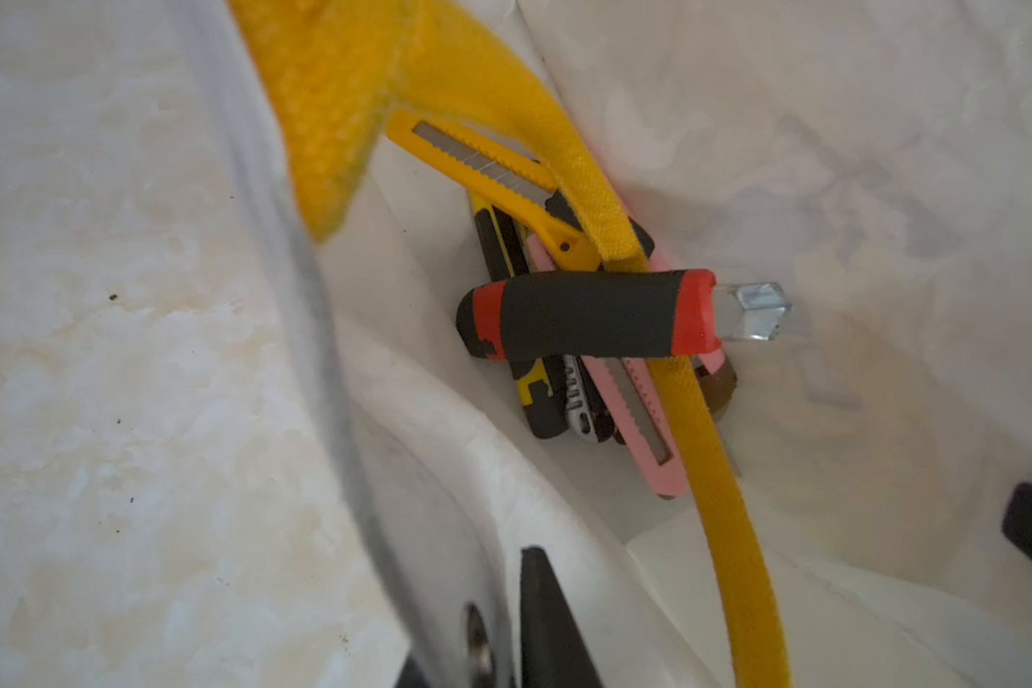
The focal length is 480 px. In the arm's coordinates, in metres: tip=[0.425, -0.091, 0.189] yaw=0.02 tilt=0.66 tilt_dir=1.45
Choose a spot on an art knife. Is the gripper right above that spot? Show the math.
Art knife: at (592, 313)
Going straight down, the gripper lands at: (464, 465)
Error right in the image ≈ 0.035 m
Error up in the image ≈ 0.058 m
Image right, in the arm's axes = (cos(yaw), sin(yaw)) = (cos(0.02), sin(0.02)) = (1.000, 0.020)
Image up, in the arm's axes = (-sin(yaw), cos(yaw)) = (-0.020, 1.000)
Move = error right × image right + error up × image up = 0.035 × (1.000, 0.020) + 0.058 × (-0.020, 1.000) = (0.034, 0.059) m
New position = tip + move = (0.425, -0.091) + (0.034, 0.059) = (0.459, -0.032) m
Distance to move = √(0.034² + 0.059²) = 0.068 m
Lined up (within 0.02 m)? 0.068 ≥ 0.02, so no
